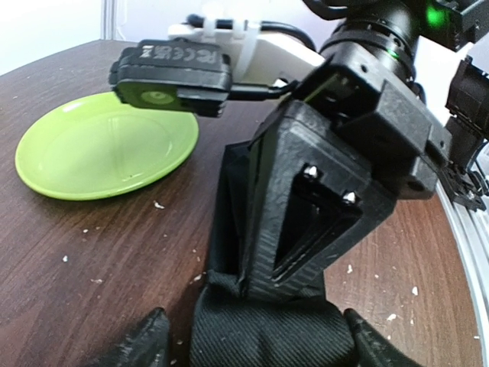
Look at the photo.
<question>Right or left: which way to slide the gripper toward the round lime-green plate near (97, 147)?</question>
<answer>left</answer>
<question>Robot, how far up or down in your own frame do you need to shift to line up with the round lime-green plate near (97, 147)?</question>
<answer>4.4 cm up</answer>
<question>i need the depth for the round lime-green plate near (97, 147)</question>
<answer>about 18.1 cm</answer>
